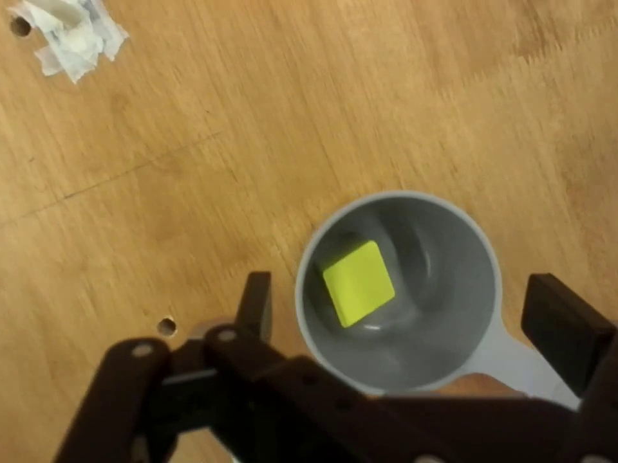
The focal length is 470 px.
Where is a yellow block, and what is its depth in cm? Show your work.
Location: (360, 284)
Edges: (329, 295), (388, 272)
Apparent size = sqrt((388 - 329)^2 + (295 - 272)^2) = 63 px
Physical size ≈ 3.1 cm
Distance = focal length * physical size / apparent size = 470 * 3.1 / 63 = 23.1 cm
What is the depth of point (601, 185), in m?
0.257
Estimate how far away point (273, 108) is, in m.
0.237
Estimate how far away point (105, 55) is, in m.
0.227
